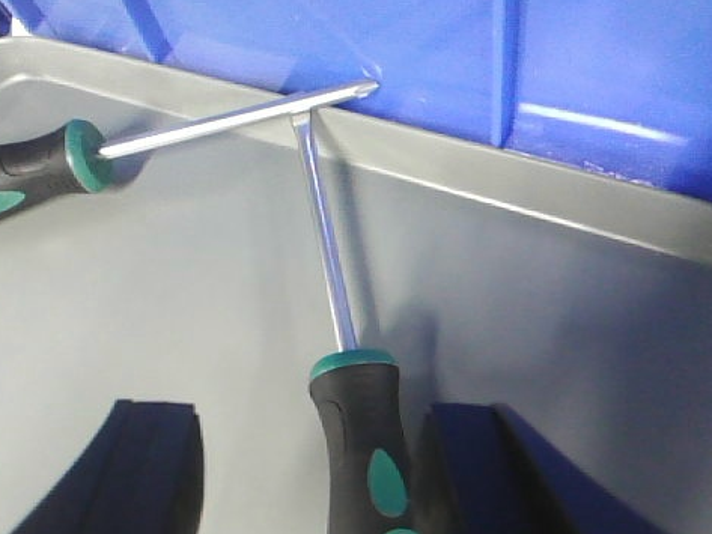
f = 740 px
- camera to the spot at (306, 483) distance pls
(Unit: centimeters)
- 21.0 centimeters
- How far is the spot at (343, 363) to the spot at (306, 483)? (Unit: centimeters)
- 4.1 centimeters
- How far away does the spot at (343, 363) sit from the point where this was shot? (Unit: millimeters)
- 193 millimeters
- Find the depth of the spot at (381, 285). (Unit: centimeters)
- 23.2 centimeters
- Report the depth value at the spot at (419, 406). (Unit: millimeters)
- 214 millimeters
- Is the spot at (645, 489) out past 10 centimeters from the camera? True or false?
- True
